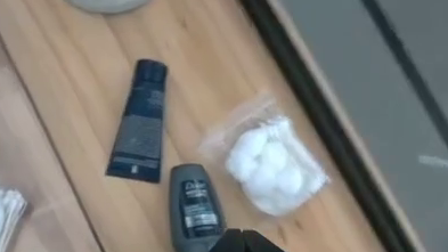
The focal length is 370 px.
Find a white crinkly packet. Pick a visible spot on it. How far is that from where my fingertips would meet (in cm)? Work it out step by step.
Where the fingertips would meet: pixel (248, 243), depth ≈ 10.9 cm
White crinkly packet: pixel (269, 170), depth ≈ 33.5 cm
Forward = object depth − fingertip depth = 33.5 − 10.9 = 22.6 cm
Right of the fingertips ≈ 4.1 cm
Down from the fingertips ≈ -2.8 cm
Total distance = √(forward² + right² + down²) = √(22.6² + 4.1² + (-2.8)²) = 23.1 cm
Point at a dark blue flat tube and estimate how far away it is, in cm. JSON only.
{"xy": [141, 135], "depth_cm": 31.9}
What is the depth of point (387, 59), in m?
1.450
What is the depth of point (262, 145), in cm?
34.2
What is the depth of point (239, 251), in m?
0.088
